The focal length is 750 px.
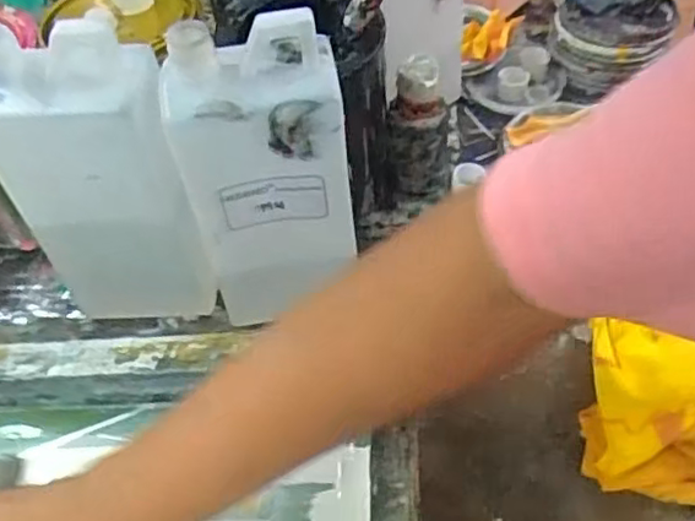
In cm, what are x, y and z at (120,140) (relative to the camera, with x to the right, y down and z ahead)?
(-12.3, -6.5, 41.1)

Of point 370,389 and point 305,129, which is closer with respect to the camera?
point 370,389

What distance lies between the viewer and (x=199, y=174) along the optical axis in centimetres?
41.7

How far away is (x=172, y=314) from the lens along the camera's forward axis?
1.753 ft

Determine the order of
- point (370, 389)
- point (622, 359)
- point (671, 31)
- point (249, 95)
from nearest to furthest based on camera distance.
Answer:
point (370, 389) → point (249, 95) → point (622, 359) → point (671, 31)

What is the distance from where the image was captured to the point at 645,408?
0.44 m

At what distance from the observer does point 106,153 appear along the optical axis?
1.379ft

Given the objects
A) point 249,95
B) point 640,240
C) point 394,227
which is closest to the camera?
point 640,240

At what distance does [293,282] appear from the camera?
0.50 m

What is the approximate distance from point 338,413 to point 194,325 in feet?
0.70

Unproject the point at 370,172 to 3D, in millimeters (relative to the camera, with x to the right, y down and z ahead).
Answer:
(18, -64, 545)

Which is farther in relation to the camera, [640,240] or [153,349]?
[153,349]

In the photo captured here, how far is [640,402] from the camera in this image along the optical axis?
1.441 ft

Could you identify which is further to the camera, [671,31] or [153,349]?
[671,31]

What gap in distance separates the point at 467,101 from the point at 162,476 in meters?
0.44

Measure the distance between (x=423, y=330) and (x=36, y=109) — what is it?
234 mm

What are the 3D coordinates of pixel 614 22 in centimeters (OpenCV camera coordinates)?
(23.8, -21.1, 65.7)

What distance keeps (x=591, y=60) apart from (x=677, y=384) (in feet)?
1.08

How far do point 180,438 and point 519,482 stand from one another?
0.32 metres

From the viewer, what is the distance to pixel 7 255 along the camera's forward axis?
592mm

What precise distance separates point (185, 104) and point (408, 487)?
23.1 cm

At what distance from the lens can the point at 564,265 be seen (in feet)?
1.02

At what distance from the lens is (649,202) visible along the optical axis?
28.5cm
